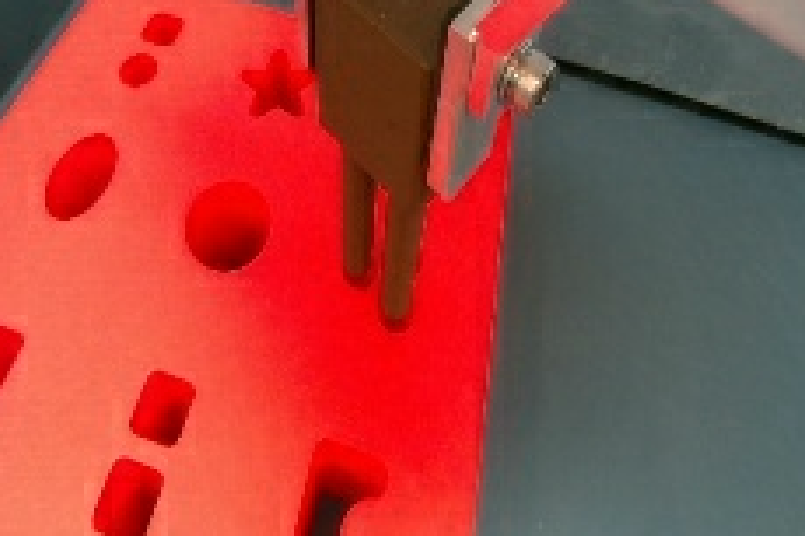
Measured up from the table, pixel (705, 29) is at thirty-seven millimetres.
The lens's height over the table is two hundred thirty-four millimetres.
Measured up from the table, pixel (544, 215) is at zero millimetres.
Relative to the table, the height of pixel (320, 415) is forty-seven millimetres.
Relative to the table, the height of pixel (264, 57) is forty-six millimetres.
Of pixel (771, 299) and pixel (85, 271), pixel (85, 271) is higher.
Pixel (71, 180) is thirty-three millimetres above the table.
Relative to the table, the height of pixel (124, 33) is forty-four millimetres.
